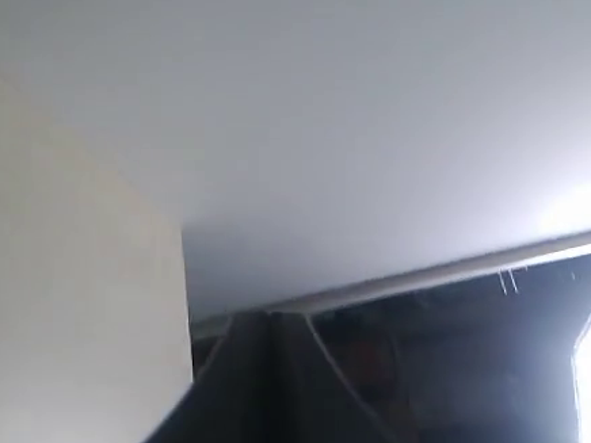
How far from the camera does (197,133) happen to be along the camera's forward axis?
0.85 m

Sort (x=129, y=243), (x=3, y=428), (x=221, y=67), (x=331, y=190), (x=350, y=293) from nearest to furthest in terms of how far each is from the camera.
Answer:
(x=3, y=428) → (x=221, y=67) → (x=129, y=243) → (x=331, y=190) → (x=350, y=293)

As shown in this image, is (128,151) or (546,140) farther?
(546,140)

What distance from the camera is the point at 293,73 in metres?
0.77

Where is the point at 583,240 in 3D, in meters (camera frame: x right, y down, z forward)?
(0.551, 0.035, 1.317)

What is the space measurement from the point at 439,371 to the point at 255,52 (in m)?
3.19

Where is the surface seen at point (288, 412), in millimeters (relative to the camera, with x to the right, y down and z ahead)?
(-1, 24, 86)

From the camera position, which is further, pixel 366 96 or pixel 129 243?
pixel 129 243

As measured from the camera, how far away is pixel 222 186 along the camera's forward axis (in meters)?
0.99

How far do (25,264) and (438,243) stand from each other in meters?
0.83

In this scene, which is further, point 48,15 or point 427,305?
point 427,305

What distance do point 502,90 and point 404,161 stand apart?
0.19m

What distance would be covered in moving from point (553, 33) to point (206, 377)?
77.5cm

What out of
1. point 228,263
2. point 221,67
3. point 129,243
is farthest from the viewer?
point 228,263

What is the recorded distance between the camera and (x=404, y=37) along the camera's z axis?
0.73 metres

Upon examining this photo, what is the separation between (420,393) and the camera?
3.68 m

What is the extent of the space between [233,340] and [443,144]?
895mm

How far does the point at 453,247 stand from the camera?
4.352ft

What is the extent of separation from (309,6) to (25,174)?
1.160 ft

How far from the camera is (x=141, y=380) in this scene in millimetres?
874

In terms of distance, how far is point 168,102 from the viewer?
0.78 metres

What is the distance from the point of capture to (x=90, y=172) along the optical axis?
867mm

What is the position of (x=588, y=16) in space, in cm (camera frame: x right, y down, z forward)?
(32.4, -22.7, 74.8)
